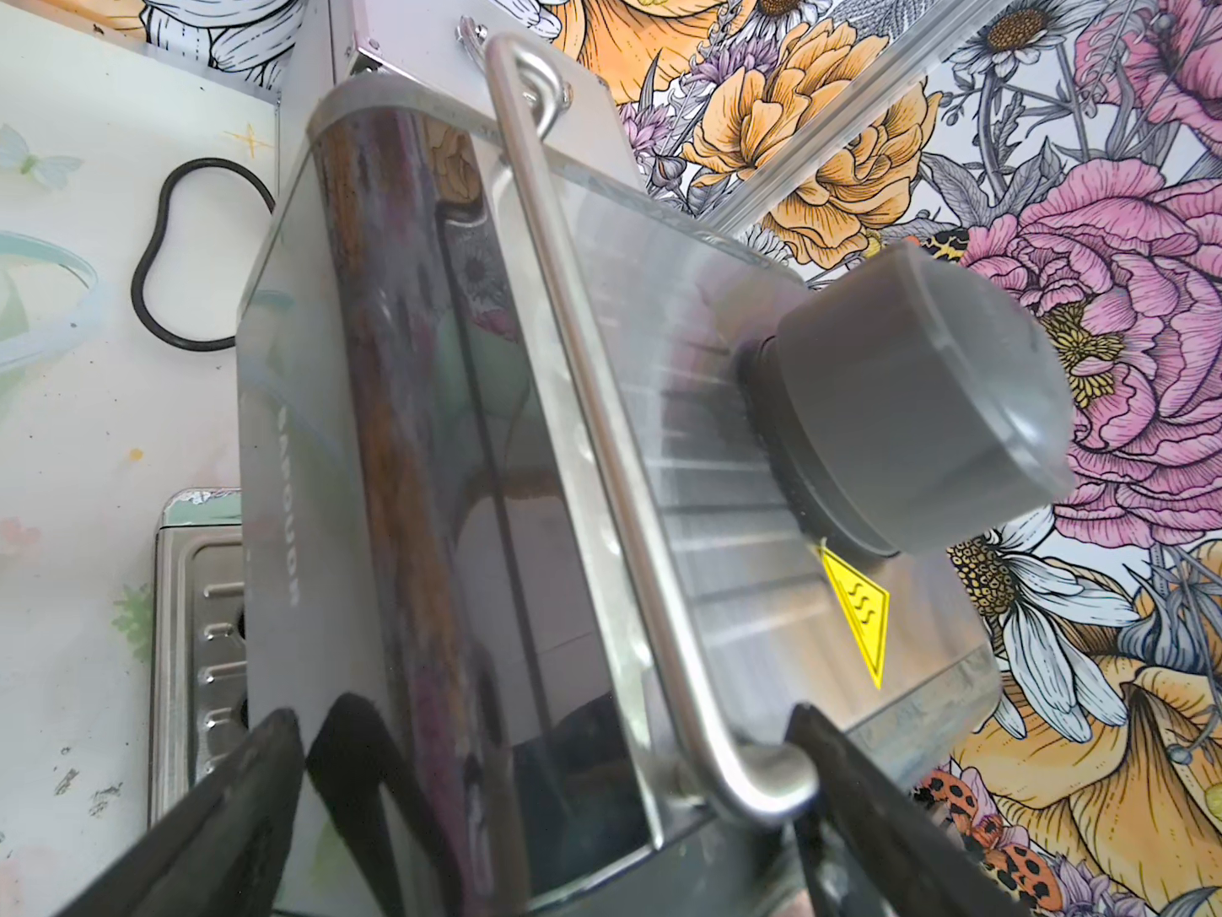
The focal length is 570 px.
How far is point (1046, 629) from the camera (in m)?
0.564
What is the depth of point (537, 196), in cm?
11.6
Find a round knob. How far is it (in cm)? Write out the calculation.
Position in the image: (906, 380)
Edge pixels: (774, 458), (1049, 341)
Apparent span = √((1049 - 774)² + (458 - 341)²) = 299 px
Physical span ≈ 7.2 cm
Depth = focal length × physical span / apparent span = 570 × 7.2 / 299 = 13.7 cm
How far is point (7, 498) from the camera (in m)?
0.262
